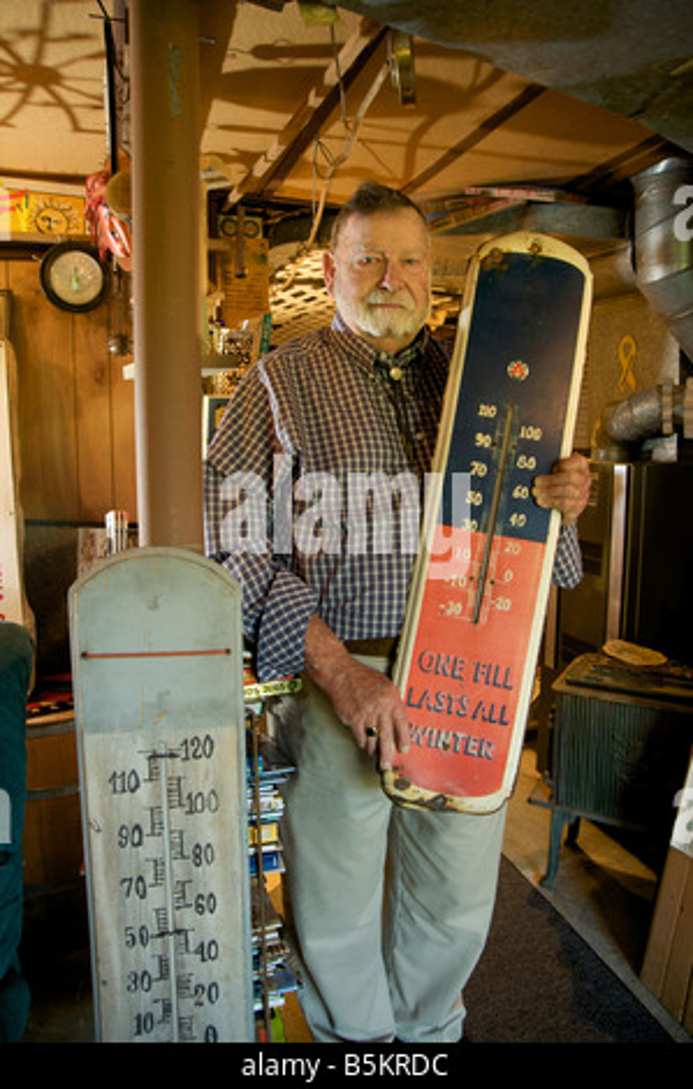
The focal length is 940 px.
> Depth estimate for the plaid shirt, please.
approximately 1.51m
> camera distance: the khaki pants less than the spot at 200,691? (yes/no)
no
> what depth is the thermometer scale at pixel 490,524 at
approximately 1.52m
